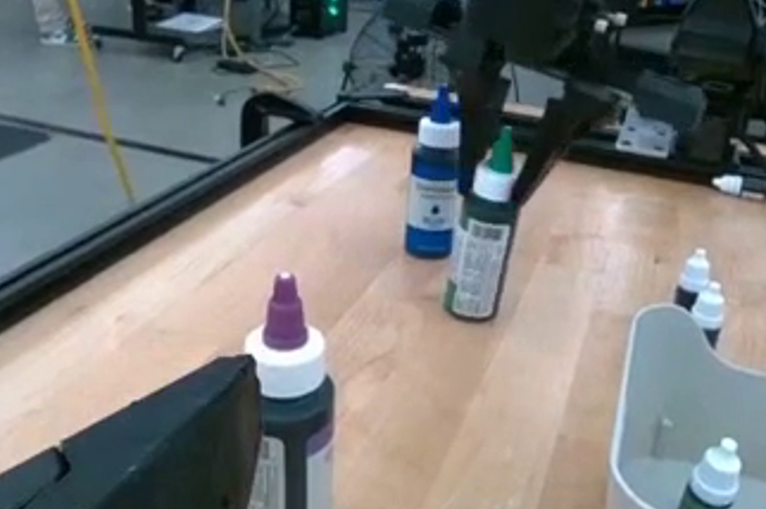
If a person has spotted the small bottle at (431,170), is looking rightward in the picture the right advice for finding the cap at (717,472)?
yes
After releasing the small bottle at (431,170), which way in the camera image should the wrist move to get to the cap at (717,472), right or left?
right
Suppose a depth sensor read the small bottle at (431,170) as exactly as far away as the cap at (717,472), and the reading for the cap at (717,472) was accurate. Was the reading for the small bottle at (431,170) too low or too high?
too low
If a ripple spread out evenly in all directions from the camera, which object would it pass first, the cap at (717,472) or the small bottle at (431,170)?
the cap
